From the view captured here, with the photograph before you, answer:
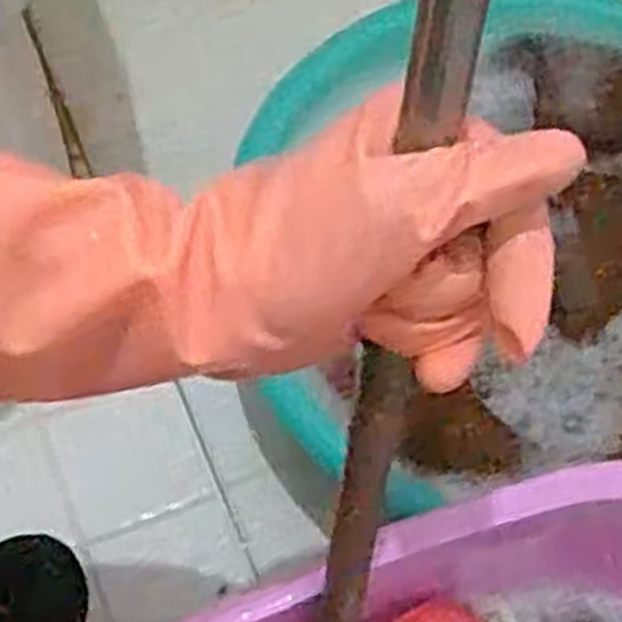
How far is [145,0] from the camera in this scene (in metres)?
1.036

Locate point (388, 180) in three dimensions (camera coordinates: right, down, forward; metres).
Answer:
(0.022, -0.036, 0.309)

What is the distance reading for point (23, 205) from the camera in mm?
312

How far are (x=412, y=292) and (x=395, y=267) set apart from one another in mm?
23

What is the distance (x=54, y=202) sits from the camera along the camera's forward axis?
1.027 ft

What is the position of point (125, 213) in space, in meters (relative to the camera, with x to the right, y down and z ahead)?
(-0.053, -0.028, 0.318)

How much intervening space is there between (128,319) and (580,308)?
484 mm

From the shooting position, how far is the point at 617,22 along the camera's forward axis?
0.799 metres

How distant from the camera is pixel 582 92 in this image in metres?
0.795

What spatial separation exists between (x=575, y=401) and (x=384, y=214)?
44.2cm

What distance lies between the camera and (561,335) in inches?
28.68

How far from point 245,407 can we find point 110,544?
13.7cm

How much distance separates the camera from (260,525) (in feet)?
2.543

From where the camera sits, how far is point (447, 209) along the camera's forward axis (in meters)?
0.303

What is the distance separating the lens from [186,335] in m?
0.324

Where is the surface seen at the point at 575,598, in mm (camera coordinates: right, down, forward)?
(160, 173, 636)
